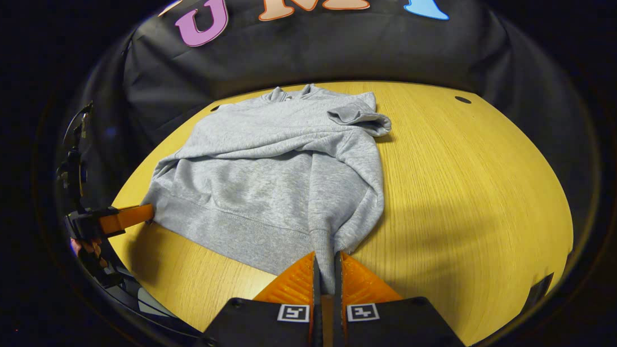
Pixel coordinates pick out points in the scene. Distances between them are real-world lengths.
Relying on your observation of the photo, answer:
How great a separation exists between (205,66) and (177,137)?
0.342 meters

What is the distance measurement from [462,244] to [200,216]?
0.962ft

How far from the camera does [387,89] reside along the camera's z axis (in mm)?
433

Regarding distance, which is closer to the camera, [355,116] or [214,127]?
[355,116]

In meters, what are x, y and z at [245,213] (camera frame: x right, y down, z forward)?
(-0.069, 0.048, 0.182)

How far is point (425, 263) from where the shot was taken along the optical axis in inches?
4.43

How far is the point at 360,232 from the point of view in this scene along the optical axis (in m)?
0.144

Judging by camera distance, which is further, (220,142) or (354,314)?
(220,142)

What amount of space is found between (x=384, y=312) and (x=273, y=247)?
12.1 centimetres

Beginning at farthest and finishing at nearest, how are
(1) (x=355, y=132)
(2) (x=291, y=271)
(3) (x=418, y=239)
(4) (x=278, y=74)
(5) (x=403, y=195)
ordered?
(4) (x=278, y=74) > (1) (x=355, y=132) > (5) (x=403, y=195) > (3) (x=418, y=239) > (2) (x=291, y=271)

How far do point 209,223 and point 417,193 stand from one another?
0.780 feet

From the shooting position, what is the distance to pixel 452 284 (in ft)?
0.289

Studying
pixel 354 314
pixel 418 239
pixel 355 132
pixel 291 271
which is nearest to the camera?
pixel 354 314

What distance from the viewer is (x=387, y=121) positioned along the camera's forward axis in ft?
0.741

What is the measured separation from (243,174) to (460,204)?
27.2cm

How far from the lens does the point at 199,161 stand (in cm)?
28.2

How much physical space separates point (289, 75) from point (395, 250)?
25.44 inches

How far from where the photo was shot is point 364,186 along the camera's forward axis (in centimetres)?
18.5

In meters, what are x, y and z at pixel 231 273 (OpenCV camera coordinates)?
(-0.078, 0.107, 0.138)

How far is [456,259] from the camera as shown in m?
0.104

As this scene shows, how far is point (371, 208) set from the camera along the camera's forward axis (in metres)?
0.163

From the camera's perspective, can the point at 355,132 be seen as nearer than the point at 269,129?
Yes

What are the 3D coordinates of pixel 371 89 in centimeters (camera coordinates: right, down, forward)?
(17.3, -27.6, 44.3)
